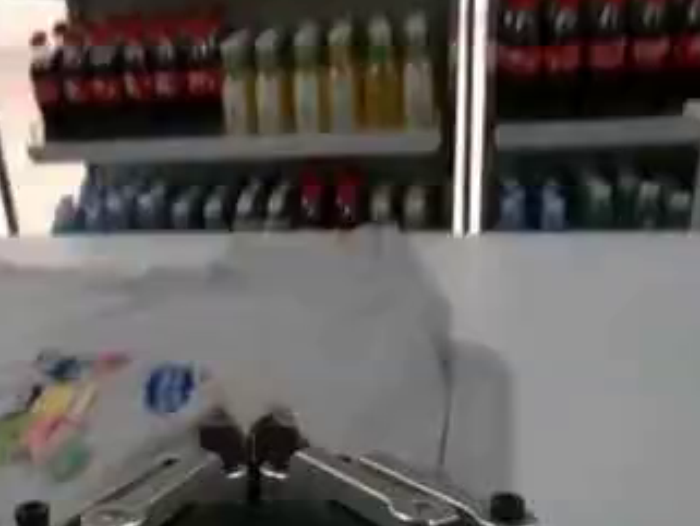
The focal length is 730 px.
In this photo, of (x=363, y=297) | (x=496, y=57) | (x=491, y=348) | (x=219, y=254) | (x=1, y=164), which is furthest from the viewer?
(x=1, y=164)

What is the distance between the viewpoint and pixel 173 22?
5.064ft

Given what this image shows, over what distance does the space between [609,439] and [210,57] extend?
1.213 metres

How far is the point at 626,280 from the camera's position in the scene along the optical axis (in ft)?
2.054

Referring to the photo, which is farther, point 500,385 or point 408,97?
point 408,97

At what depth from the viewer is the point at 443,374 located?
1.619ft

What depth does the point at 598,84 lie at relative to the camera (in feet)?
4.645

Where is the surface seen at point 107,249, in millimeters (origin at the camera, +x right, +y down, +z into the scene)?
(-257, -14, 737)

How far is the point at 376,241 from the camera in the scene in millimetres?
721

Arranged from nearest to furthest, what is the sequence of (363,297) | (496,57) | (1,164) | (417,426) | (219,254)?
(417,426), (363,297), (219,254), (496,57), (1,164)

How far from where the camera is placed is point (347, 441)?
423mm

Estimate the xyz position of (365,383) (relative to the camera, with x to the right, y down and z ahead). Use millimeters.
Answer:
(8, 79, 484)

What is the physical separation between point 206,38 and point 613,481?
1.266m

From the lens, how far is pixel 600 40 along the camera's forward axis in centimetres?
136.5

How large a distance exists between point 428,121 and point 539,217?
28.3 cm

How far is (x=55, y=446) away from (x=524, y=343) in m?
0.326

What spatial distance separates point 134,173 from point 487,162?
0.858 metres

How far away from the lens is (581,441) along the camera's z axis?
1.404ft

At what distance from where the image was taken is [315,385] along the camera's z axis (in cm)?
48.3

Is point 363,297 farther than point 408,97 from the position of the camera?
No

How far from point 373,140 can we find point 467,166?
0.615 ft

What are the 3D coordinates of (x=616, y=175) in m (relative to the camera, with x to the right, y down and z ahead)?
(0.509, -0.168, 1.519)
